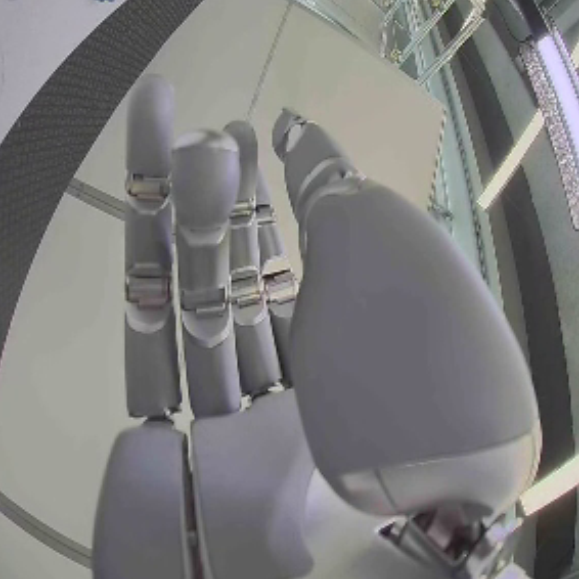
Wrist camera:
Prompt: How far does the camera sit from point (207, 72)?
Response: About 41 inches

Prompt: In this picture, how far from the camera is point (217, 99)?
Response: About 42 inches

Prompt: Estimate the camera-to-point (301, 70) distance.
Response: About 42 inches

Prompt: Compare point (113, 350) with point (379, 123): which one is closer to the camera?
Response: Point (113, 350)

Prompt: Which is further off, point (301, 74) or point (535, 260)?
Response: Point (535, 260)

